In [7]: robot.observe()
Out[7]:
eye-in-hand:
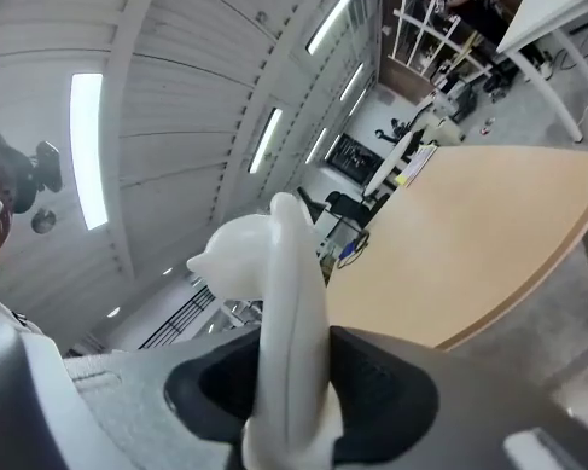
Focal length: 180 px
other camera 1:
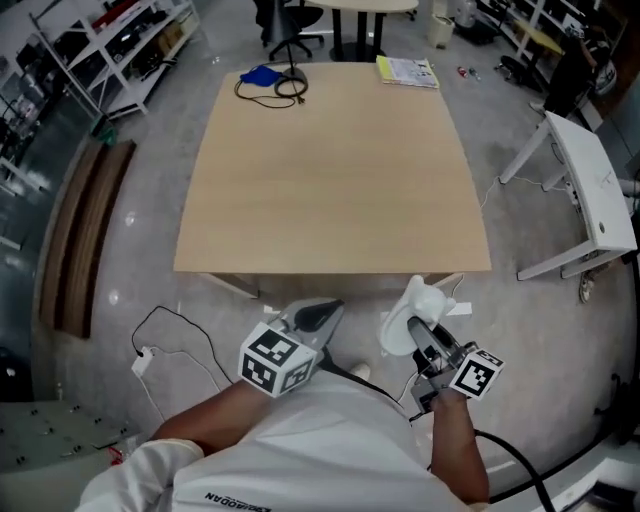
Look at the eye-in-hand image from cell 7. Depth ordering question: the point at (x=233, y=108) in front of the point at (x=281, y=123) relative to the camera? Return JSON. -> {"value": true}
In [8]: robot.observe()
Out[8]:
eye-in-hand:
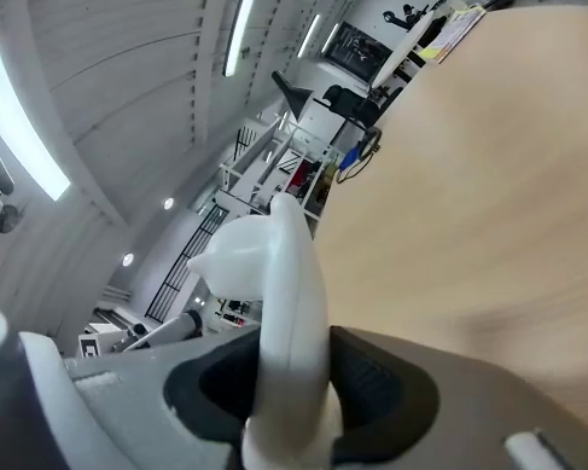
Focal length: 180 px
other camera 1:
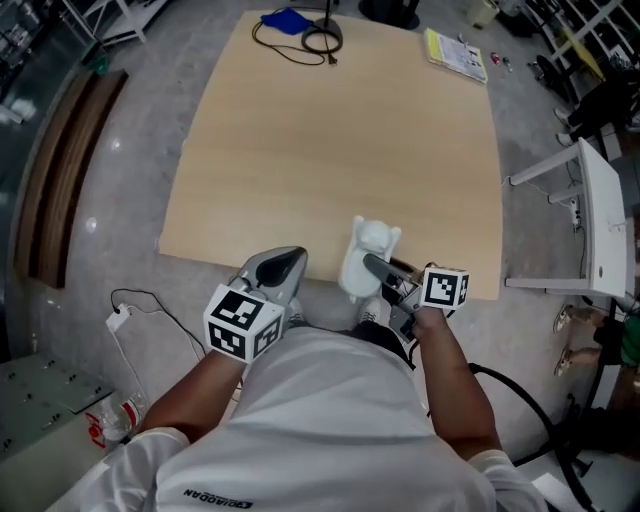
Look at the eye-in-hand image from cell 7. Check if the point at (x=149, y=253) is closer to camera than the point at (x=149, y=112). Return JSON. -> {"value": false}
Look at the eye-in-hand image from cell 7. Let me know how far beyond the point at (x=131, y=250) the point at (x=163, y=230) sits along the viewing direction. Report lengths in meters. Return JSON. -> {"value_m": 0.35}
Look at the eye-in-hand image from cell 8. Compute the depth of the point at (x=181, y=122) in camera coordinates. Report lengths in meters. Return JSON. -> {"value_m": 1.94}
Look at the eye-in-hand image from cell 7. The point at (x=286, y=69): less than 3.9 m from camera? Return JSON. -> {"value": true}
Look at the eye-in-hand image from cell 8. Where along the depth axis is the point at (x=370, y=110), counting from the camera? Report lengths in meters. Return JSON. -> {"value_m": 1.59}
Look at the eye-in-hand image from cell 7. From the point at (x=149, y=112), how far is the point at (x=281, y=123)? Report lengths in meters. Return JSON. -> {"value_m": 2.24}
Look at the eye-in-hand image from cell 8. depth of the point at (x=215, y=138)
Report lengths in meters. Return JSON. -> {"value_m": 2.68}
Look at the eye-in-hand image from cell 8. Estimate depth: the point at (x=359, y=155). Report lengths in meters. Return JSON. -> {"value_m": 0.65}
